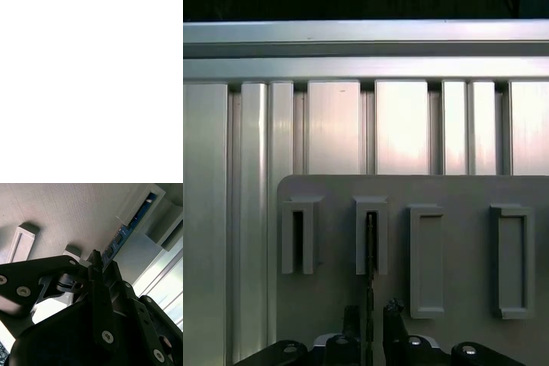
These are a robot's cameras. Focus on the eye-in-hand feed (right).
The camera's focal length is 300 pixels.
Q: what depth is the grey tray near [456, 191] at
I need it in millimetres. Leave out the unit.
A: 171
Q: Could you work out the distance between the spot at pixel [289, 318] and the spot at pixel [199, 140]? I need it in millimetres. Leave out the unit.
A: 115
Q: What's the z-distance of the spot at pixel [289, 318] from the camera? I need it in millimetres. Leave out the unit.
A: 165
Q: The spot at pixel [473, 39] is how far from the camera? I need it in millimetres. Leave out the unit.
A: 181
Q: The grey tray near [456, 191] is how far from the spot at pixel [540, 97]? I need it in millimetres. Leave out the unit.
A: 77
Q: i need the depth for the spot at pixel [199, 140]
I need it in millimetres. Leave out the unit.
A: 171
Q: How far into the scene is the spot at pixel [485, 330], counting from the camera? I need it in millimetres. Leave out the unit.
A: 170
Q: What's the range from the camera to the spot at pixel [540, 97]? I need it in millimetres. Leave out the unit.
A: 183
